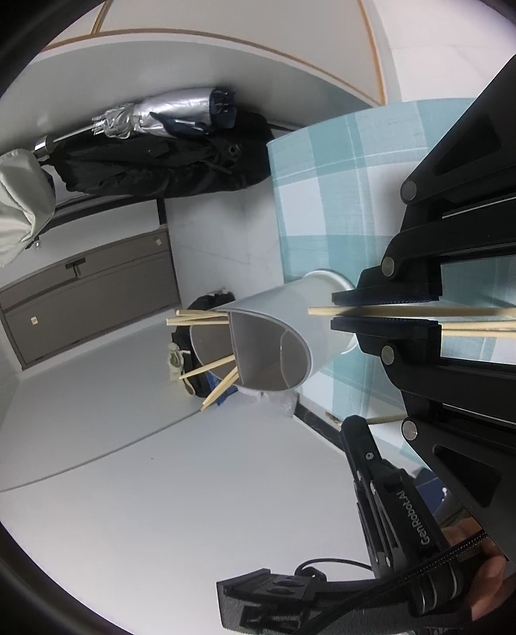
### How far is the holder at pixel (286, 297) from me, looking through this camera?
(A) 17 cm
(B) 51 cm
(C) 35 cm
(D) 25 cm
(D)

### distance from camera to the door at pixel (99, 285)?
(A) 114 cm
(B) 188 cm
(B)

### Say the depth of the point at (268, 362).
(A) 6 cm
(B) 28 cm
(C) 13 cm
(B)

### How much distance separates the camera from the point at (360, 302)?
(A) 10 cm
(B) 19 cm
(A)

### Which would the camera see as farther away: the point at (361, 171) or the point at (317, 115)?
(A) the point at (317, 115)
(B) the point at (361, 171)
(A)

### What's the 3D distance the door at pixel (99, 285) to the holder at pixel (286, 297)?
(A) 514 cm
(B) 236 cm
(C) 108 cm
(B)

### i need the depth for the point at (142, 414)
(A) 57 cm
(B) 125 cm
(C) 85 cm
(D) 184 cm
(B)

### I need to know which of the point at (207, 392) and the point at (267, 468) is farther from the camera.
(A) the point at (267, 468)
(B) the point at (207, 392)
(B)

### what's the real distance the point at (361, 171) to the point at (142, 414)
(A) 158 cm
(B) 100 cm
(A)

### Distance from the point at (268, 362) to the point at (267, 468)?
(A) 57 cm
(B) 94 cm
(B)

